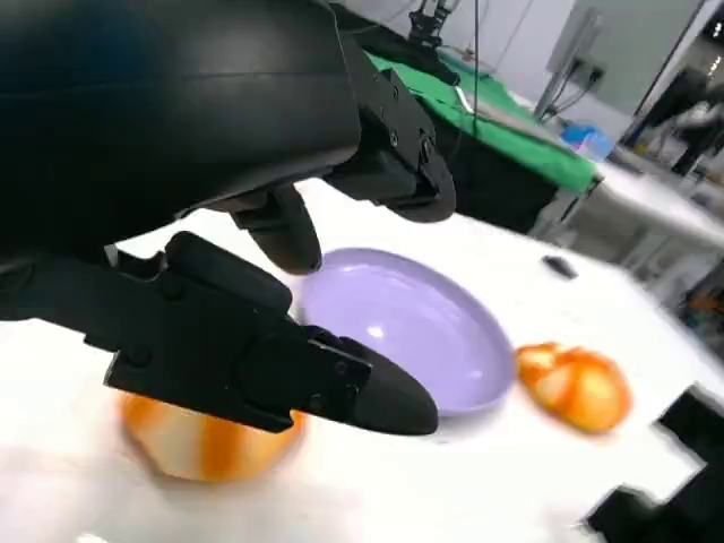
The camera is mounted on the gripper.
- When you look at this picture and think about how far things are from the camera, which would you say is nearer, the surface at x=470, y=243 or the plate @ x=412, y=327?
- the plate @ x=412, y=327
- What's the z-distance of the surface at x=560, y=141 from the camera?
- 104.8 centimeters
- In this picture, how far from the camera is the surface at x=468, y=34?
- 190.9 centimeters
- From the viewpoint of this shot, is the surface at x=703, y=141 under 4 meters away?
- yes
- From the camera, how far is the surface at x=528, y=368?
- 40.4 centimeters
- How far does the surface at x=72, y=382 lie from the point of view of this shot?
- 25.0 centimeters
